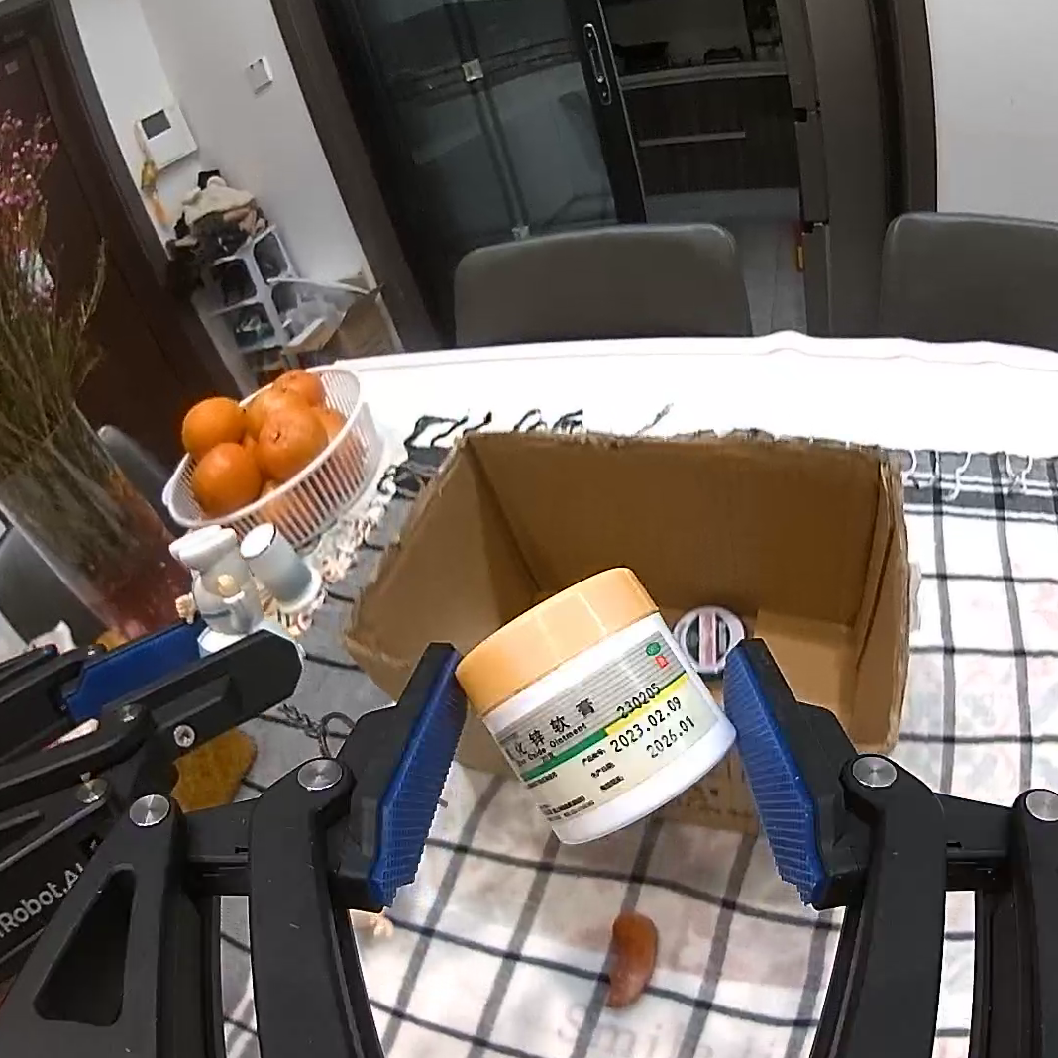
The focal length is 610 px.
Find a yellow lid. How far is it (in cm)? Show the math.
Location: (602, 604)
Edge pixels: (463, 688), (639, 582)
Size in pixels = sqrt((639 - 463)^2 + (688 - 582)^2) = 205 px
Actual size: about 3.6 cm
Depth = focal length * actual size / size in pixels = 610 * 3.6 / 205 = 10.7 cm
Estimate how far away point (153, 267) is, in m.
1.443
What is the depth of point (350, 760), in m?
0.080
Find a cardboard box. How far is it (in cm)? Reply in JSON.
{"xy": [784, 533], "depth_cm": 31.7}
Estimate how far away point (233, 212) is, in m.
1.506
